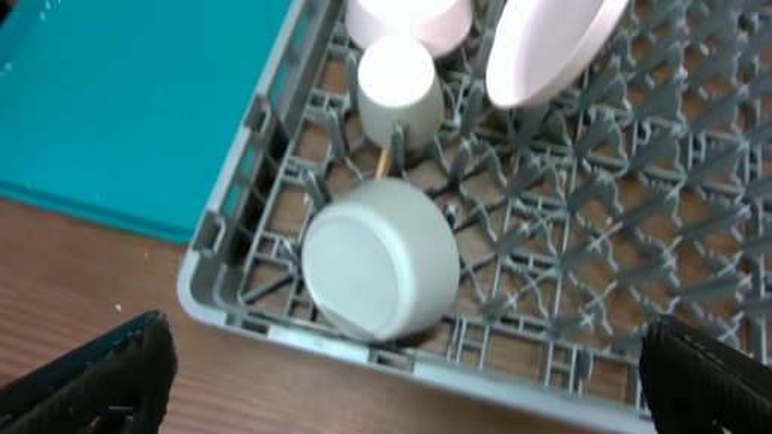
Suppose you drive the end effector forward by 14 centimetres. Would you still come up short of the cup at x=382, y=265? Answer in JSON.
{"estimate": true}
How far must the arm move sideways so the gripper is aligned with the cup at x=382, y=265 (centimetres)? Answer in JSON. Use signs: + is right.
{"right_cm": -1.6}
